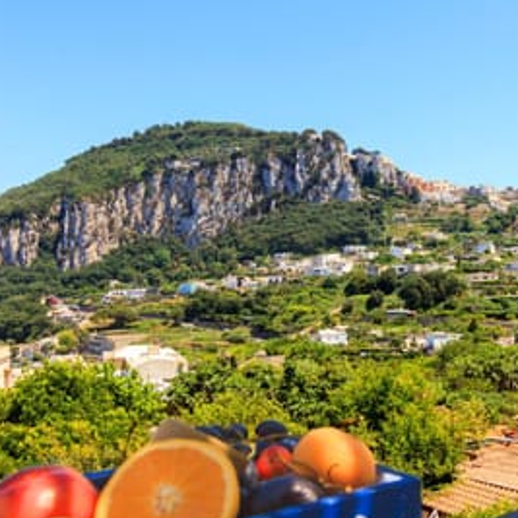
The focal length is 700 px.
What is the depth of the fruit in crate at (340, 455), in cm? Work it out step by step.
Edge pixels: (292, 460), (376, 460)
Physical size ≈ 6.8 cm
Size in pixels = 376 − 292 = 84 px
Depth = focal length × physical size / size in pixels = 700 × 6.8 / 84 = 56.7 cm
